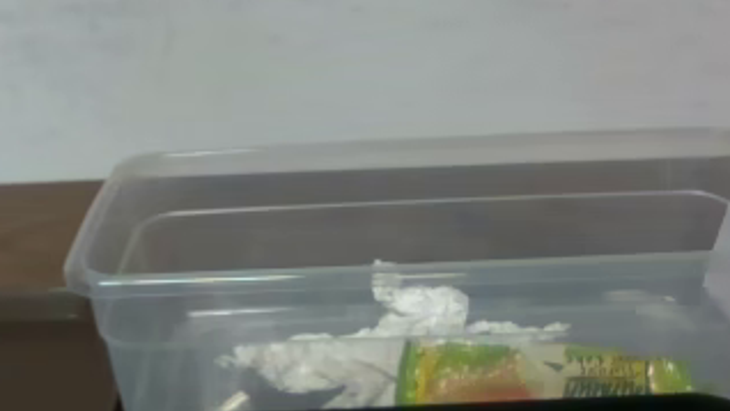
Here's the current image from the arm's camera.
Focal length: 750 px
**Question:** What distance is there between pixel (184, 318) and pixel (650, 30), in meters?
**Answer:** roughly 0.449 m

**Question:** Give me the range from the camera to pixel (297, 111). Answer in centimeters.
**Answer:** roughly 59.5 cm

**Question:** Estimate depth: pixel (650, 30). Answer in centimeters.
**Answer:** roughly 59.2 cm

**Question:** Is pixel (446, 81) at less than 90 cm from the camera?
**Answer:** yes

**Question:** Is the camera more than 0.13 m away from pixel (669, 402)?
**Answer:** yes

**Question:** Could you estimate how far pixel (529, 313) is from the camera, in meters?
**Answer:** roughly 0.313 m

